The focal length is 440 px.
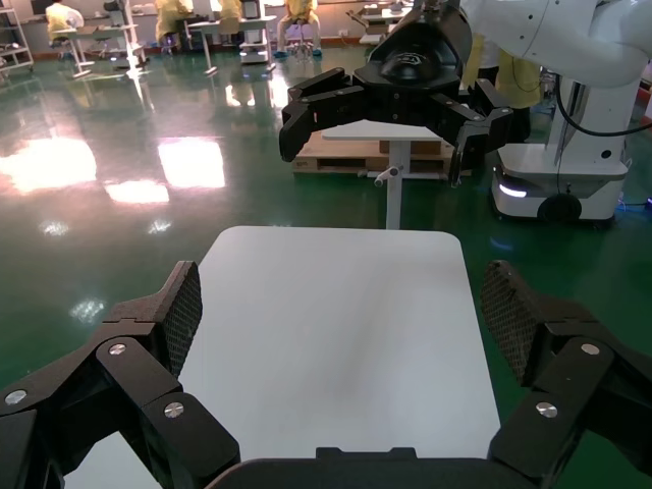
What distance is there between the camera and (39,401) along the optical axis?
3.48 inches

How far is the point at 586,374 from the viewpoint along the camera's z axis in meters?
0.10

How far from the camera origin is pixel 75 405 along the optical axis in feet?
0.31

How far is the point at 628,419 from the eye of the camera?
101 millimetres
